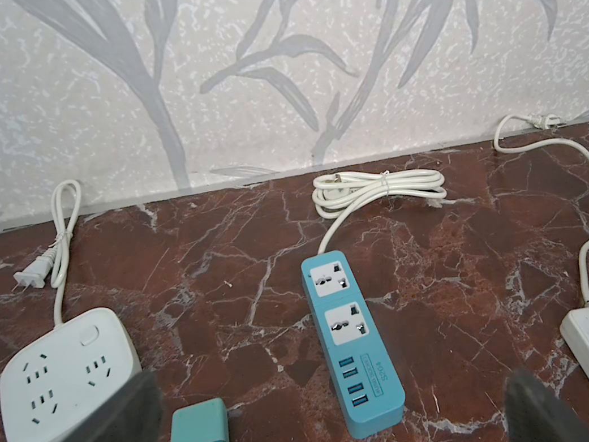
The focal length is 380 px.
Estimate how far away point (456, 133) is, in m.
0.64
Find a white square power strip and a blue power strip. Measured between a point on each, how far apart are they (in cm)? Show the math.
White square power strip: pixel (60, 378), depth ≈ 32.7 cm
Blue power strip: pixel (370, 392), depth ≈ 31.0 cm
Difference across the image ≈ 26.4 cm
Depth difference = 32.7 - 31.0 = 1.7 cm
Straight-line distance = √(difference across the image² + depth difference²) = √(26.4² + 1.7²) = 26.5 cm
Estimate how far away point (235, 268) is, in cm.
44.4
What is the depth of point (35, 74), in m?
0.45
